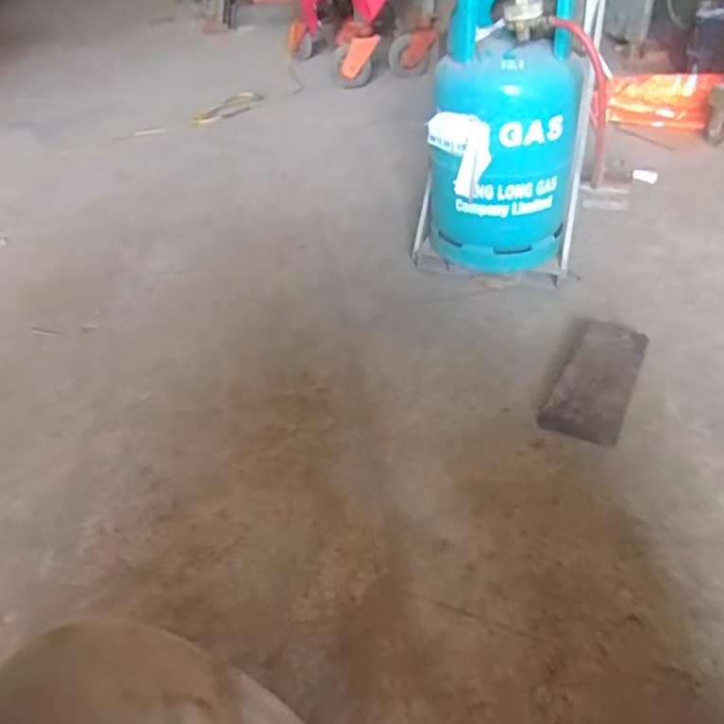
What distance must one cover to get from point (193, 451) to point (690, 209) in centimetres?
135.3

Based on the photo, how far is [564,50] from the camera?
106.3 centimetres

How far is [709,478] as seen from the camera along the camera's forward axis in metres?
0.885

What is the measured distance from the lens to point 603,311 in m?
1.223

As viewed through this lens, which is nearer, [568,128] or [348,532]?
[348,532]

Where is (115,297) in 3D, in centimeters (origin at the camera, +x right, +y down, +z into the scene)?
(-59.1, -15.4, 144.7)

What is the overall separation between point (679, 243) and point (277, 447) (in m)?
1.064

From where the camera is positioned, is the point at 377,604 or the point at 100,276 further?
the point at 100,276

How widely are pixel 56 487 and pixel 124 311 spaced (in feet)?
1.799

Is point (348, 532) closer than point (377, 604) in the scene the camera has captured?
No

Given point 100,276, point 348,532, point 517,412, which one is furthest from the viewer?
point 100,276

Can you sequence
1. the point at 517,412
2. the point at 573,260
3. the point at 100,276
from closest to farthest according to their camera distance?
the point at 517,412 < the point at 573,260 < the point at 100,276

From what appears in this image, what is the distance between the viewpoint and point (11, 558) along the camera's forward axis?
2.849 ft

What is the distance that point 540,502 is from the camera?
88.5 cm

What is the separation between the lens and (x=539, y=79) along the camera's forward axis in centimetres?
104.3

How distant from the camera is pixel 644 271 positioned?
1328 mm

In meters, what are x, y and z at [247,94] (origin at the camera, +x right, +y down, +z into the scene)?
(-0.510, -1.192, 2.667)

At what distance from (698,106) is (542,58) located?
4.454 feet

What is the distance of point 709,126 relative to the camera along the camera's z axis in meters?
1.905

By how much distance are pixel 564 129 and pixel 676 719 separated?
94.0 cm

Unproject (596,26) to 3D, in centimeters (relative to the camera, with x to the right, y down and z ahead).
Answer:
(53.2, -76.1, 135.8)

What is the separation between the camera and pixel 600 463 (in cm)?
91.9

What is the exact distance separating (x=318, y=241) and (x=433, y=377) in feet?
1.884
